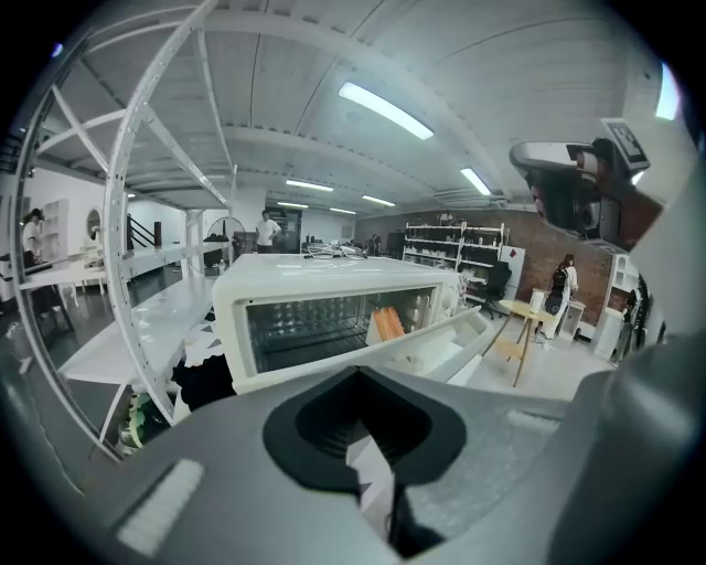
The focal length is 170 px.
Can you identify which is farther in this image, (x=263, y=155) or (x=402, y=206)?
(x=402, y=206)

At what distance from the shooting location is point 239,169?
314.9 centimetres

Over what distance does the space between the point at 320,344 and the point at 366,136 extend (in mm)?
3061

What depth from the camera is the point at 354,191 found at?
4.659 m

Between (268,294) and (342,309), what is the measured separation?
35.0 centimetres

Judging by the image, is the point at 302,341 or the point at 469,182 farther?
the point at 469,182

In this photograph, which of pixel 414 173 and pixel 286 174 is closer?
pixel 414 173

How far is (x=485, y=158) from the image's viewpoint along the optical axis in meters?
1.813

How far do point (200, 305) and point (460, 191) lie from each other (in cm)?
494.2

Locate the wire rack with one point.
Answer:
(305, 331)

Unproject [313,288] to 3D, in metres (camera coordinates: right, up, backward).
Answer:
(-0.039, -0.006, -0.162)

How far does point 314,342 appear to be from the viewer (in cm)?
40.7

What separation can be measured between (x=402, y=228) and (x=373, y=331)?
5102mm

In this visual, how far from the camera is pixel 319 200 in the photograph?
4.736m

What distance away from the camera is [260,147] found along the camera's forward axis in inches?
92.60

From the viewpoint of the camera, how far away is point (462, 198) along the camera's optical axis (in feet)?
11.456

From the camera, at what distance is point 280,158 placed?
2853mm

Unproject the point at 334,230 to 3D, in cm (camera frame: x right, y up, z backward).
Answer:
(-56.9, 166.3, -504.9)
